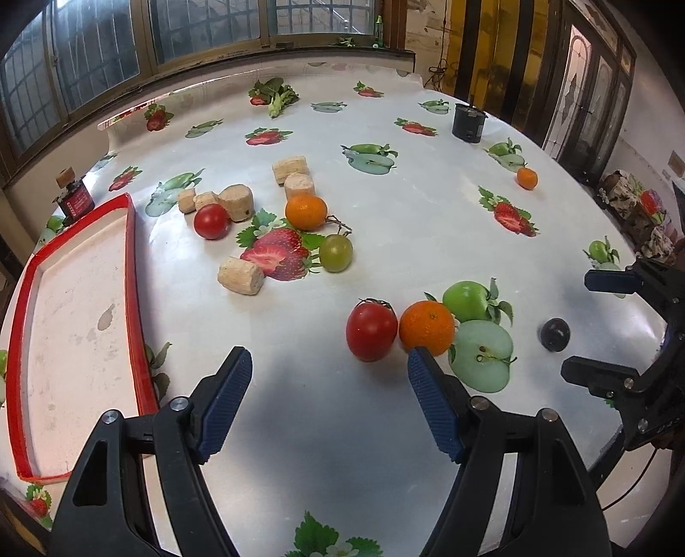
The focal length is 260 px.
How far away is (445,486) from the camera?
10.9 cm

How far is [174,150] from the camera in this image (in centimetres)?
38.1

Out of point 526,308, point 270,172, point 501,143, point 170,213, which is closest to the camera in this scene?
point 526,308

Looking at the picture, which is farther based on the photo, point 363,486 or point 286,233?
point 286,233

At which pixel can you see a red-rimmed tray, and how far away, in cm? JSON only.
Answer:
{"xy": [130, 274], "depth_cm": 18.0}

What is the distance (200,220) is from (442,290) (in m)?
0.214

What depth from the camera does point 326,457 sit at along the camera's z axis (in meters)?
0.125

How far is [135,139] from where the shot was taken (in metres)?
0.446

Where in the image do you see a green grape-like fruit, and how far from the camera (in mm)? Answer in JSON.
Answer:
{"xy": [336, 253], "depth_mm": 192}

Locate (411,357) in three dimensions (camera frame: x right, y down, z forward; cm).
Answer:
(3.8, 3.5, 11.4)

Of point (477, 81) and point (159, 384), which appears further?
point (477, 81)

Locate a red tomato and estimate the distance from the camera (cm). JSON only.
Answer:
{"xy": [371, 330], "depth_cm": 14.5}

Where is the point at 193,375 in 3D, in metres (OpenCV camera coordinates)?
(-0.091, 0.064, 0.153)

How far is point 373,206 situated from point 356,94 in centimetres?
49.3

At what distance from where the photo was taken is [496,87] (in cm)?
86.6

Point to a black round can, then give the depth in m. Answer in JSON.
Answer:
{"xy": [469, 122], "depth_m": 0.356}

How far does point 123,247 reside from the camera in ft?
0.749

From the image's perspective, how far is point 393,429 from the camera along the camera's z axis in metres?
0.135

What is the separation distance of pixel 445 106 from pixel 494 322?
0.570m

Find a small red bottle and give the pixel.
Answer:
(74, 199)

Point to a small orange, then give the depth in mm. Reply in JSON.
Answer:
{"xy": [526, 178], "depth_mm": 287}

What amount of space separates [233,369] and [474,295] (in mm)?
183

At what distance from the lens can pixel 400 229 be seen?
236mm
